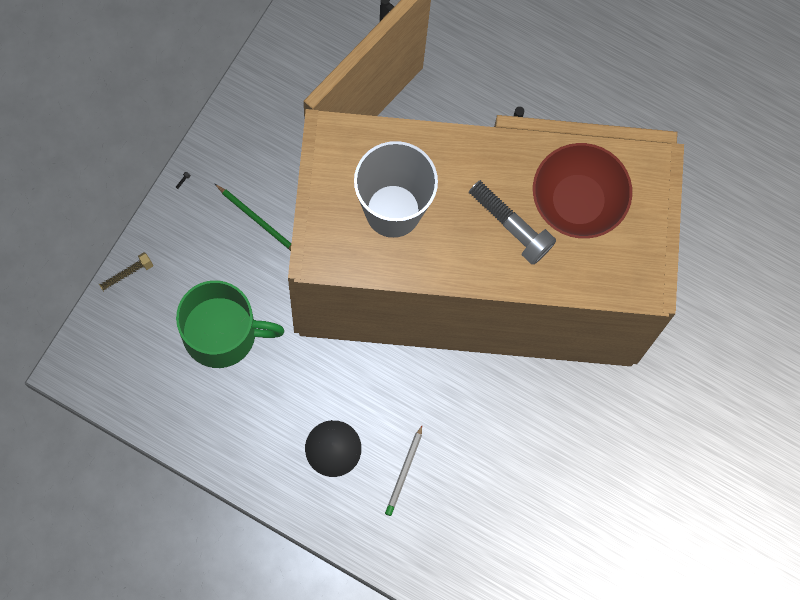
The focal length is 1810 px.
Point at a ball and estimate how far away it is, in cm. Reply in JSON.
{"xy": [333, 448], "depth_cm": 209.4}
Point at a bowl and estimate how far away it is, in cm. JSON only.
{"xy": [582, 190], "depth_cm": 197.2}
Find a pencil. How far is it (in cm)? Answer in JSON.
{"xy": [404, 472], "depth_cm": 214.9}
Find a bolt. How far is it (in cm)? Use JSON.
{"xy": [128, 271], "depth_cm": 219.3}
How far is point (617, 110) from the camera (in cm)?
227.7
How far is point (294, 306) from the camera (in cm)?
206.4
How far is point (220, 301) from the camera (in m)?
2.20
